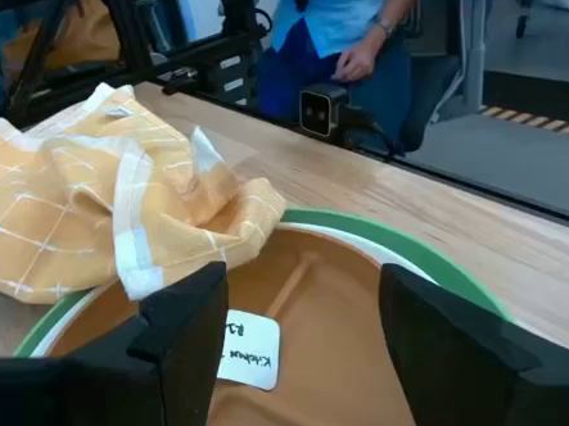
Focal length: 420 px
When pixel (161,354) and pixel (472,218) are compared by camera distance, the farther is pixel (472,218).
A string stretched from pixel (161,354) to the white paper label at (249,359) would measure 16.1cm.
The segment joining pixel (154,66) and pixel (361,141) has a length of 47.2cm.
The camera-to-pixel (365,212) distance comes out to 32.9cm.
